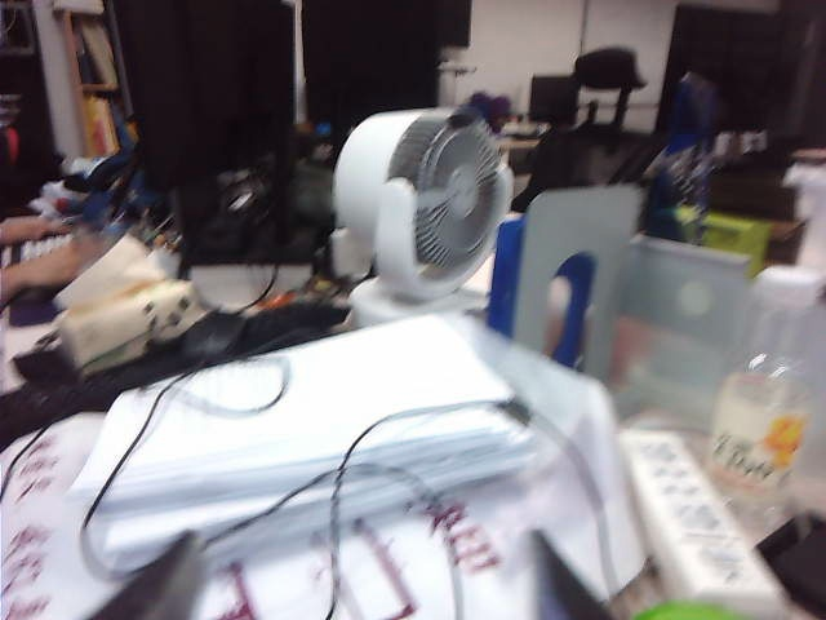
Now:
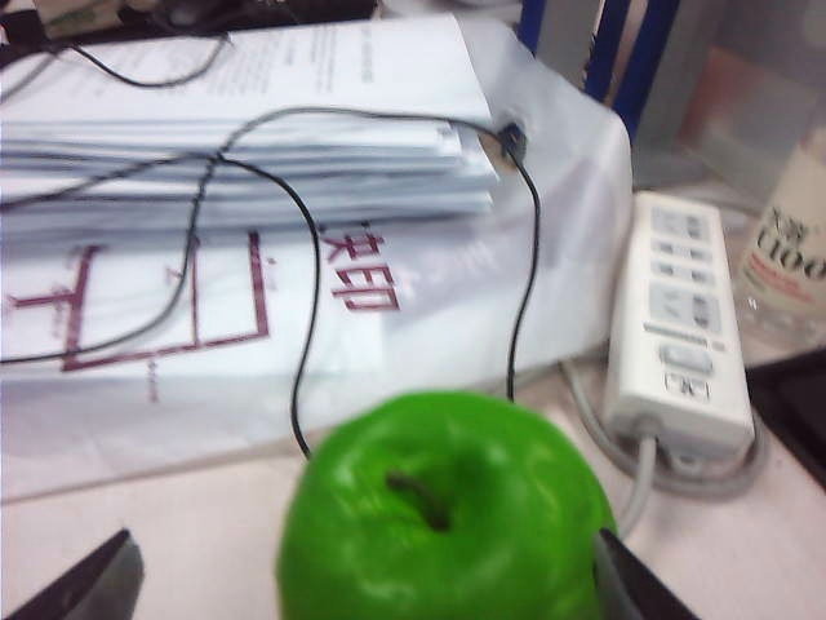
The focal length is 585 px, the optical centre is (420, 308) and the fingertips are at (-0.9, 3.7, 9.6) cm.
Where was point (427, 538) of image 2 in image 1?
out of view
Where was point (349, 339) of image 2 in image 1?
[482, 598]
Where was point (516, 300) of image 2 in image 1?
[591, 535]
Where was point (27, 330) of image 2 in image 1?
out of view
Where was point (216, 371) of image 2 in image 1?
out of view
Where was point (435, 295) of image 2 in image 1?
[524, 543]
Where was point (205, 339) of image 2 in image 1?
out of view
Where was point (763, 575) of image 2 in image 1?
out of view
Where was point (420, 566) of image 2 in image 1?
out of view
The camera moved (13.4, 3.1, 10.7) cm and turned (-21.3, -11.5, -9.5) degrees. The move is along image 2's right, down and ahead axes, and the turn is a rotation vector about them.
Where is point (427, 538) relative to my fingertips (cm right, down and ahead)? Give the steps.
In image 1: out of view, so can't triangulate
Depth by eye ≈ 12.1 cm
Right of the camera = (x − centre x) × depth / focal length = (427 − 420) × 12.1 / 585 = 0.1 cm
Down from the camera = (y − centre y) × depth / focal length = (538 − 308) × 12.1 / 585 = 4.8 cm
From the fingertips = (right, down, depth) − fingertips = (0.1, 4.8, 12.1) − (-0.9, 3.7, 9.6) = (1.0, 1.1, 2.5) cm
Between the fingers? no
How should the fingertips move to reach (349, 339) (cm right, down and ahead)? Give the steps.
In image 1: (482, 598)
Lens distortion: small
Corrected for the turn = (482, 598) rotated by (21.3, 11.5, 9.5) degrees = (564, 380)
Shift in x = 564 − 349 = 215 px
Pixels from centre = 564 − 420 = 144 px
Depth = (focal length × move right − pixels from centre × move ahead) / shift = (585 × 13.4 − 144 × 10.7) / 215 = (7839 − 1540.8) / 215 = 6298.2 / 215 = 29.3 cm
Right of the camera = (x − centre x) × depth / focal length = (349 − 420) × 29.3 / 585 = -3.6 cm
Down from the camera = (y − centre y) × depth / focal length = (339 − 308) × 29.3 / 585 = 1.6 cm
From the fingertips = (right, down, depth) − fingertips = (-3.6, 1.6, 29.3) − (-0.9, 3.7, 9.6) = (-2.7, -2.1, 19.7) cm
Between the fingers? no
